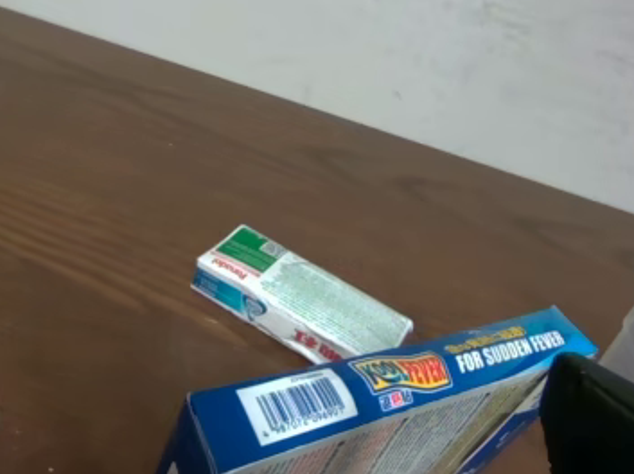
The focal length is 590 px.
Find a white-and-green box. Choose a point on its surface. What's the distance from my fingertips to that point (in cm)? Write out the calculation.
Where the fingertips would meet: pixel (246, 387), depth ~ 9.5 cm
White-and-green box: pixel (300, 297), depth ~ 32.7 cm
Forward = object depth - fingertip depth = 32.7 - 9.5 = 23.2 cm
Right of the fingertips ~ 2.8 cm
Down from the fingertips ~ 3.1 cm
Straight-line distance = sqrt(forward**2 + right**2 + down**2) = sqrt(23.2**2 + 2.8**2 + 3.1**2) = 23.6 cm
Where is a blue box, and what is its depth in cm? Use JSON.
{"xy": [394, 413], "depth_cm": 18.0}
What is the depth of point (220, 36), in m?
0.613
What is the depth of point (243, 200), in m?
0.445
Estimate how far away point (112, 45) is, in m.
0.633
